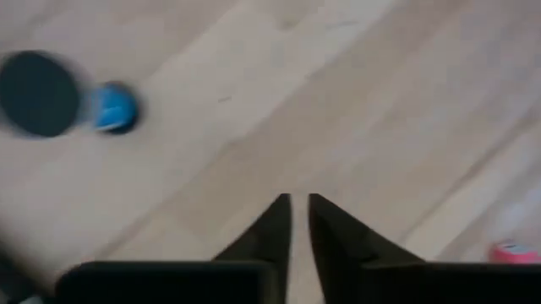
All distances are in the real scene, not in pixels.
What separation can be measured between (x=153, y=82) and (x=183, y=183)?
91 millimetres

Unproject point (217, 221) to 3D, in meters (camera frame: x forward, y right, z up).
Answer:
(0.250, -0.050, -0.061)

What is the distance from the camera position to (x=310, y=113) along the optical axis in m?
0.258

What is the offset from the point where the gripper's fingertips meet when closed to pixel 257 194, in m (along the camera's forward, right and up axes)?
(0.145, -0.024, -0.018)

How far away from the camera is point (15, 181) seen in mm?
221

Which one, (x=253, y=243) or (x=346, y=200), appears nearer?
(x=253, y=243)

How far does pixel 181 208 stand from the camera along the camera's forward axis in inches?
9.62

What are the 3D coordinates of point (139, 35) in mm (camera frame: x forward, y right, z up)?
(229, -112, 100)

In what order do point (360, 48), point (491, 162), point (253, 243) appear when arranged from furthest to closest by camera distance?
point (491, 162) → point (360, 48) → point (253, 243)

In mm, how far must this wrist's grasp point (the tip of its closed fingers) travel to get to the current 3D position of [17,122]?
143

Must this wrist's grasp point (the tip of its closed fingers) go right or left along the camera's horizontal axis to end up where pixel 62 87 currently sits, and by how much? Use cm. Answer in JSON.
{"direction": "left", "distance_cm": 12.1}

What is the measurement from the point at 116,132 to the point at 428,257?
33.1 centimetres

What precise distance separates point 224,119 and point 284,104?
5.7 cm

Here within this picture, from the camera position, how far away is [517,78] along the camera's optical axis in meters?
0.292

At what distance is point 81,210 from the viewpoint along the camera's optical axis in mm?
231

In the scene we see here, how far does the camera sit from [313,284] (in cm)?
27.0

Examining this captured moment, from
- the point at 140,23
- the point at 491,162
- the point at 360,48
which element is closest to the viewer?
the point at 140,23

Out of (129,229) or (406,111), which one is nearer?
(129,229)

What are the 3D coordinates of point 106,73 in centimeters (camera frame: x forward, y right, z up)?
(22.7, -13.9, 6.8)

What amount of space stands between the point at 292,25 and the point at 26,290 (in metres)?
0.317

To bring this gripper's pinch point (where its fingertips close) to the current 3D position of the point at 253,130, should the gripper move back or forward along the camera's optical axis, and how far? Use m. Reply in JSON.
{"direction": "forward", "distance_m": 0.141}

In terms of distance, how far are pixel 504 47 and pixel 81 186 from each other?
43.5 cm

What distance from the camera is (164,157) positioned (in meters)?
0.239

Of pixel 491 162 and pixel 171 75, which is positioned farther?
pixel 491 162

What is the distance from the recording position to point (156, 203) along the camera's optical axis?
0.241 metres

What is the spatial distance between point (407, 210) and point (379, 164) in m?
0.058

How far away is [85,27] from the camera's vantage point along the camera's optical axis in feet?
0.729
